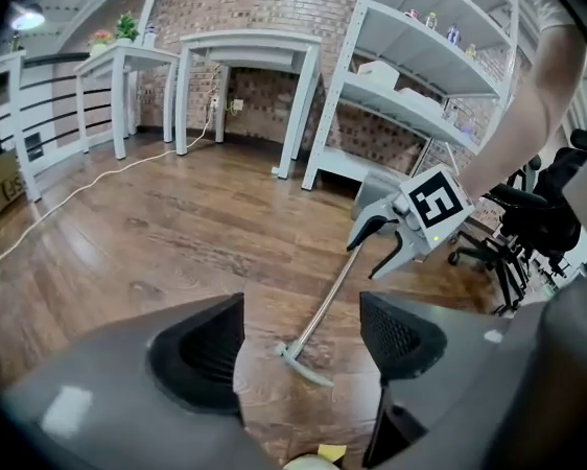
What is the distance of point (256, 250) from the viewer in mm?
444

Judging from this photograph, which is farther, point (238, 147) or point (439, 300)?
point (238, 147)

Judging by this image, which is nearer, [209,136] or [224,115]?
[224,115]

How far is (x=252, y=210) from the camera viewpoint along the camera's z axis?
0.582 meters

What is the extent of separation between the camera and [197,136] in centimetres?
126.2

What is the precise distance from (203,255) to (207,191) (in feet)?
1.152

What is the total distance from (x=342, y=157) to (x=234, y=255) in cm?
93.1

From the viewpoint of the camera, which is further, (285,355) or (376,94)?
(376,94)

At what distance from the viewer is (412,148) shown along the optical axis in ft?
3.476

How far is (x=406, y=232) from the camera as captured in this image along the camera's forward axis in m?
0.198

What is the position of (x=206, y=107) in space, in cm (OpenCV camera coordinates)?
(-82.4, -114.6, 108.7)

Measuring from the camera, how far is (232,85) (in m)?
0.958

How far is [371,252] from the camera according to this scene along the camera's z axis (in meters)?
0.541

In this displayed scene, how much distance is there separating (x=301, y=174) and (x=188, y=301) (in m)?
0.926

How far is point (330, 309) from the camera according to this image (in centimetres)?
35.2

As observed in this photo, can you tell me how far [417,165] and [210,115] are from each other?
1966 millimetres

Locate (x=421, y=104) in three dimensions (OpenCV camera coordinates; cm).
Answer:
(65.8, -66.9, 50.8)
